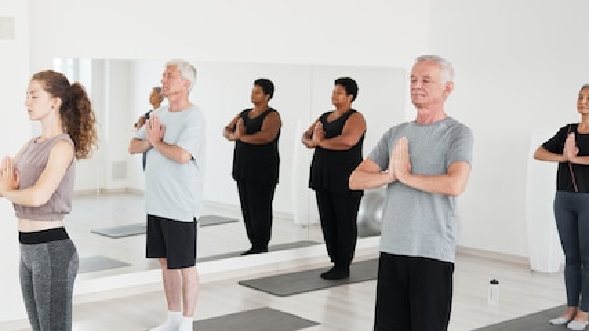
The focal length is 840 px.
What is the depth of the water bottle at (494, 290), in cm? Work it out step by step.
Opposite edges: (494, 278), (493, 305)
Physical size ≈ 17.6 cm
Size in pixels = √((494 − 493)² + (305 − 278)²) = 27 px
Depth = focal length × physical size ÷ size in pixels = 840 × 17.6 ÷ 27 = 547.6 cm
